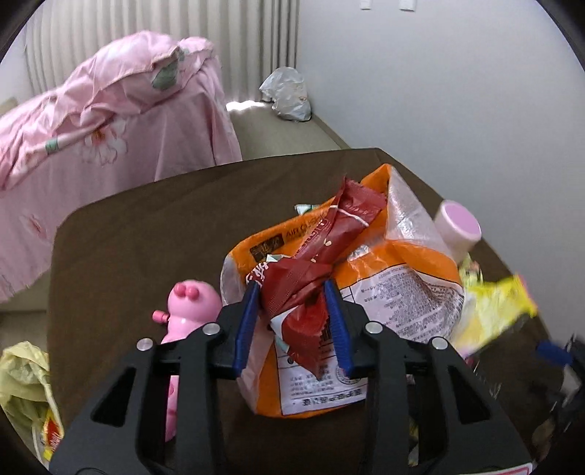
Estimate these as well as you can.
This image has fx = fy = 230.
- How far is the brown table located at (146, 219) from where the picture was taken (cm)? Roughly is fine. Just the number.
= 20
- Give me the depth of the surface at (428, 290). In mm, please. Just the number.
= 108
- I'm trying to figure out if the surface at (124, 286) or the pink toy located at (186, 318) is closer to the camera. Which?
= pink toy located at (186, 318)
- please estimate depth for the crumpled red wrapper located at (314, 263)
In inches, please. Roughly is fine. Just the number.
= 4
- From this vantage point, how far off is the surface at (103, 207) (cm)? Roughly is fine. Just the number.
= 21
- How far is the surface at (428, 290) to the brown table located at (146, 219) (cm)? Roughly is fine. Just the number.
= 25
